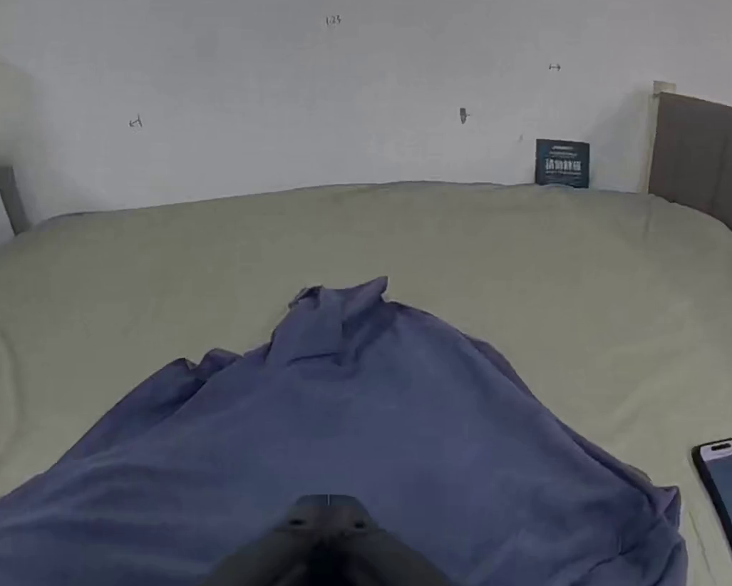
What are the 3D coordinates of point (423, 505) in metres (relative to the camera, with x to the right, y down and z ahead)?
(0.043, 0.151, 0.262)

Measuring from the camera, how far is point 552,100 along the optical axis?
1.009 meters

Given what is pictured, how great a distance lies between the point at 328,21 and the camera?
3.063 feet

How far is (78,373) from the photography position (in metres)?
0.412

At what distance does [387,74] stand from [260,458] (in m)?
1.021

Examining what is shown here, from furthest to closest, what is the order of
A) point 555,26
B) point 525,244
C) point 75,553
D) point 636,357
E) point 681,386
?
point 555,26 > point 525,244 > point 636,357 > point 681,386 > point 75,553

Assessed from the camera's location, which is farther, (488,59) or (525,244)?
(488,59)

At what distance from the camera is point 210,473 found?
28.8 centimetres

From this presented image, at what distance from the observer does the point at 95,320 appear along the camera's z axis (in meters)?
0.517

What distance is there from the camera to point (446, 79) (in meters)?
1.005

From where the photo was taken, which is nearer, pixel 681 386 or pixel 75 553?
pixel 75 553

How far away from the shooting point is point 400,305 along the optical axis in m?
0.465

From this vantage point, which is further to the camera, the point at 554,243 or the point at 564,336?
the point at 554,243

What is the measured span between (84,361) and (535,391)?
21.00 inches

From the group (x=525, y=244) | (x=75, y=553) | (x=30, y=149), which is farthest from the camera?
(x=30, y=149)

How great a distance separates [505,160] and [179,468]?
112.1cm

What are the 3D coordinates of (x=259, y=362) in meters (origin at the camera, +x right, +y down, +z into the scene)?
(-0.108, 0.070, 0.396)

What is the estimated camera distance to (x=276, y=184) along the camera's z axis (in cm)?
115.5

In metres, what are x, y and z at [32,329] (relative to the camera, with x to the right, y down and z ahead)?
(-0.531, 0.049, 0.498)

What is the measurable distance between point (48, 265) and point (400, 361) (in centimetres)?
83.6

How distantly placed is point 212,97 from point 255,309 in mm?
831

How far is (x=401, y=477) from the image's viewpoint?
285 millimetres

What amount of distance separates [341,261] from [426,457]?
396 mm
